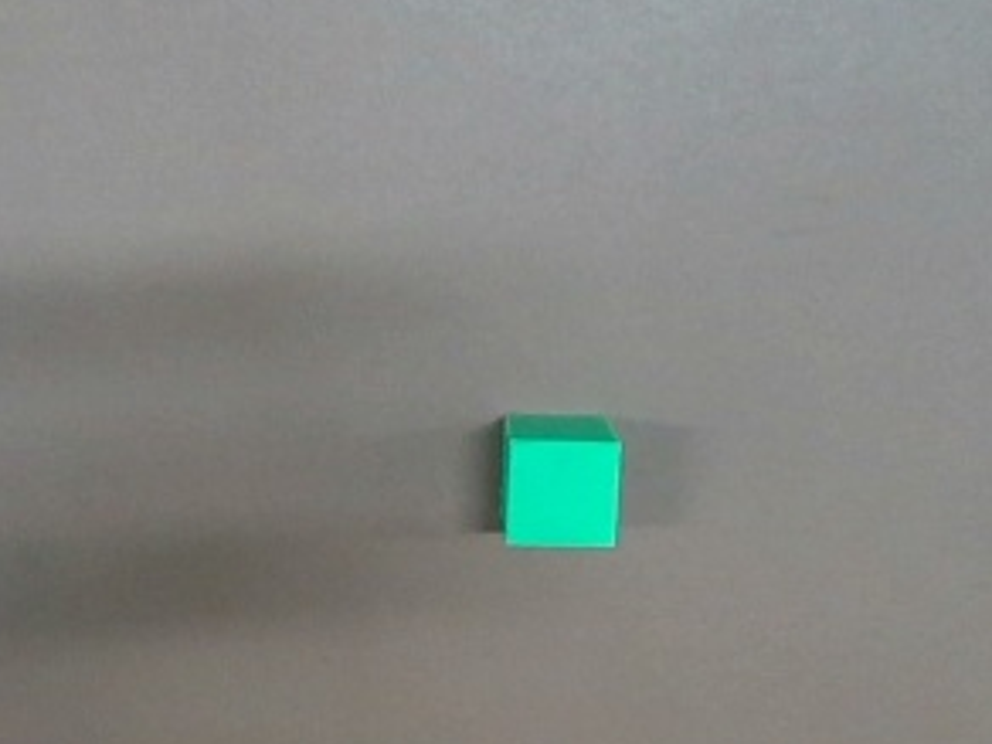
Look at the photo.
breadth of the green cube (inches)	1.4
